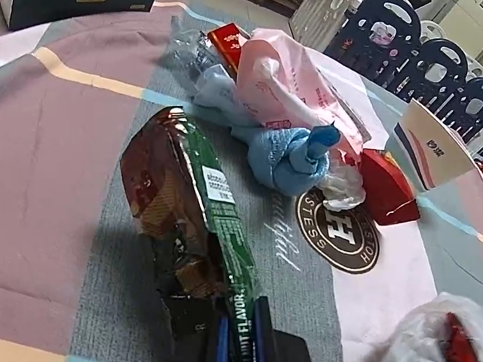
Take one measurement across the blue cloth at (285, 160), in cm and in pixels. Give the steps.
Real span ≈ 4.6 cm
Edges: (285, 129), (287, 195)
Span in the image = √((287 − 285)² + (195 − 129)²) = 66 px
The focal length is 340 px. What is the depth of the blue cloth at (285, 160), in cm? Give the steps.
Distance from the camera = focal length × real span ÷ span in the image = 340 × 4.6 ÷ 66 = 23.7 cm
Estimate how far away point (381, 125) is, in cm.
42.1
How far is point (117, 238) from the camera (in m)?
0.177
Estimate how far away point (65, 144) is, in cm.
19.3
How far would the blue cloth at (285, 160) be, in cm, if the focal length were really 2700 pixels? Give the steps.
Distance from the camera = focal length × real span ÷ span in the image = 2700 × 4.6 ÷ 66 = 188.2 cm
